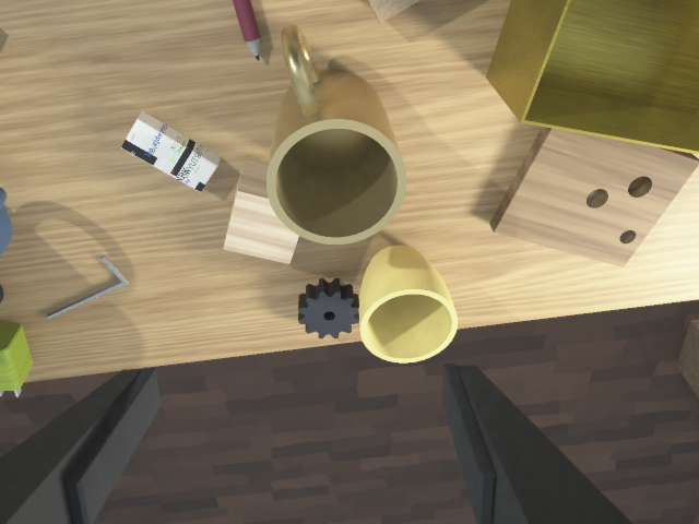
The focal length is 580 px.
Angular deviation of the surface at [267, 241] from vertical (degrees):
90
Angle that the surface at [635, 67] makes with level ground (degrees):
0
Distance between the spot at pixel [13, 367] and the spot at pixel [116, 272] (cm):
10.8
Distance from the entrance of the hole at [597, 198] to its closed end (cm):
0.6
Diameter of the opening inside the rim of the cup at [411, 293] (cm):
5.7
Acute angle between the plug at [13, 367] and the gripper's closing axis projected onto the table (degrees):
83
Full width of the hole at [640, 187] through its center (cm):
1.6
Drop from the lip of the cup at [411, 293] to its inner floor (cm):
6.4
